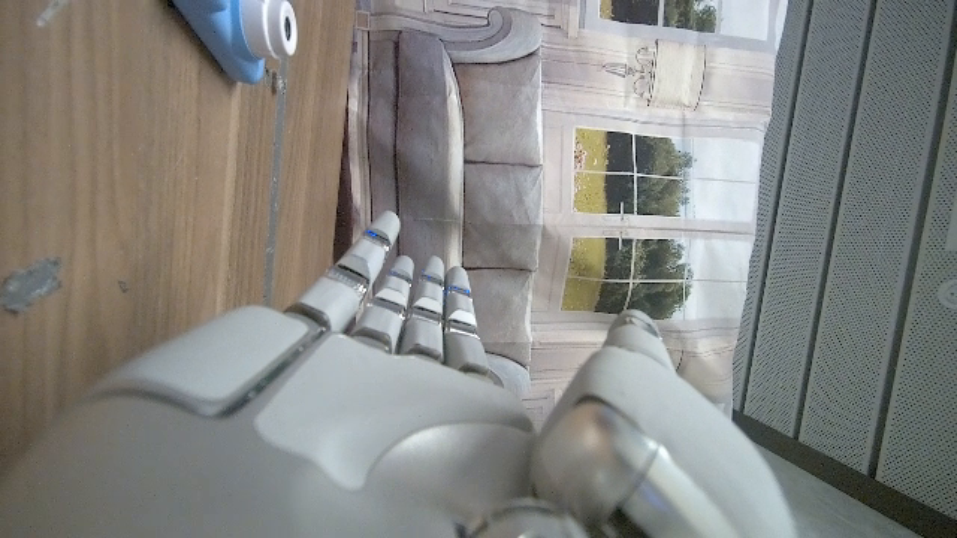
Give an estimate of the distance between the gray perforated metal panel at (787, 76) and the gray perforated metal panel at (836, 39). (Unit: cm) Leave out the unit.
14.7
